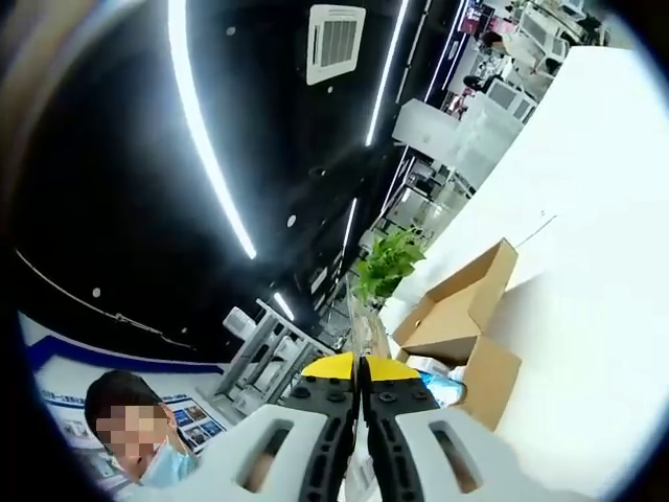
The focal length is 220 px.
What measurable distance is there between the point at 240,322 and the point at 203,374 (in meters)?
1.077

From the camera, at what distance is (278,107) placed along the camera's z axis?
178.5cm

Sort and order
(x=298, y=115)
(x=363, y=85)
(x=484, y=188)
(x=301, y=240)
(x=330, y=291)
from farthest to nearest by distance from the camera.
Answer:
(x=330, y=291)
(x=301, y=240)
(x=363, y=85)
(x=298, y=115)
(x=484, y=188)

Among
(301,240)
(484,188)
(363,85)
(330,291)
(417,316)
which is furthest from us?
(330,291)

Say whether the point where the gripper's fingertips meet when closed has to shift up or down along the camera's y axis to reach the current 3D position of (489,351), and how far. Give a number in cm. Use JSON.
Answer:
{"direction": "down", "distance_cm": 5.6}

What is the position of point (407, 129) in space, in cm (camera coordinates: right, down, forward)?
(133.8, -309.2, 464.3)

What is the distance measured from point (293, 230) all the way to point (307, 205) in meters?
0.480

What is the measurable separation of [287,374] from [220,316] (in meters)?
1.434

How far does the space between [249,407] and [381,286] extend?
7.790 ft

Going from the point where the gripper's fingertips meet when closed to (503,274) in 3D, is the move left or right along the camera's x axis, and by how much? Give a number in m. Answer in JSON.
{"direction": "right", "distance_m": 0.208}

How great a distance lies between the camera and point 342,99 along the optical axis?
8.079 feet

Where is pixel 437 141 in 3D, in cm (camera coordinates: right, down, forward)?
(204.3, -273.4, 451.0)

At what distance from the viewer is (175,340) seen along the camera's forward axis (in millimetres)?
2024

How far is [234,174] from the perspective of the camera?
6.265ft

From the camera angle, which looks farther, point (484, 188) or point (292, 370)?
point (292, 370)

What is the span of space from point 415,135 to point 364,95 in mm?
2395

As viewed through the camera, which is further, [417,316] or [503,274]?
[417,316]

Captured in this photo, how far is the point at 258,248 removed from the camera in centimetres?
299.4

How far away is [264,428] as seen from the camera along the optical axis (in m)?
0.047

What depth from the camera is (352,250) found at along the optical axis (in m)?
5.518

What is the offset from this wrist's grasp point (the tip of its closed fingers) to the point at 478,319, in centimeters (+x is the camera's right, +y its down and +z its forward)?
(15.2, 2.8, 11.6)

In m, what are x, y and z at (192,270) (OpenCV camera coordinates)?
(-1.821, 0.172, 2.021)

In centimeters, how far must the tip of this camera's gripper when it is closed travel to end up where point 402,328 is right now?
40.6

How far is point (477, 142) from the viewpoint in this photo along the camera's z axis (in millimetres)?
796

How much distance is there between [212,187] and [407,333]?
1963mm

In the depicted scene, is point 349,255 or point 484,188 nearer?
point 484,188

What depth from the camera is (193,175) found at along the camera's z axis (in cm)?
148.8
